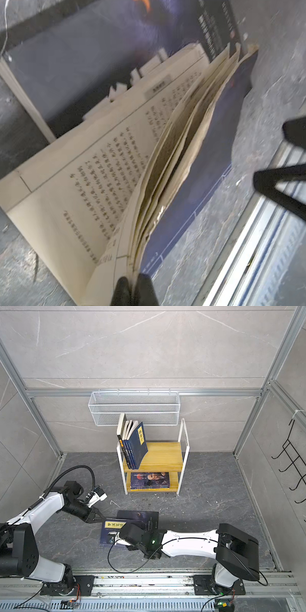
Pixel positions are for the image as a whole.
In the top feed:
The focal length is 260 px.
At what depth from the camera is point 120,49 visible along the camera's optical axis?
17.4 centimetres

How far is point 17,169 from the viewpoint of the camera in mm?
148

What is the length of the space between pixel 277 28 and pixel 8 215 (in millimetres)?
365

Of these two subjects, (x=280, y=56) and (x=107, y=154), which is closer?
(x=107, y=154)

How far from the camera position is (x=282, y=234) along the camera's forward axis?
0.379 metres

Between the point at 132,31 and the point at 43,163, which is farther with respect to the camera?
the point at 132,31

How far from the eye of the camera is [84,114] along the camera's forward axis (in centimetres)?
16.0

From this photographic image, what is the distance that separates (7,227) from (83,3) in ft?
0.473

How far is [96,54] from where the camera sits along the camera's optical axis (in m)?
0.161

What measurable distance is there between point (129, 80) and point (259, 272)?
0.969ft

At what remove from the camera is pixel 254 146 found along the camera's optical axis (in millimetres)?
323

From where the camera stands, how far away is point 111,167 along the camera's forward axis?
175 mm

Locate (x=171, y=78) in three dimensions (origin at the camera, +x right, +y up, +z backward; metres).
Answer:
(0.014, 0.055, -0.203)

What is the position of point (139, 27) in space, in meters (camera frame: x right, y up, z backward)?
(-0.010, 0.084, -0.183)

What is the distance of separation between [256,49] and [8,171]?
0.286 meters

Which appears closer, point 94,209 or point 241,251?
point 94,209

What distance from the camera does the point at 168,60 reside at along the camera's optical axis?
0.204 m
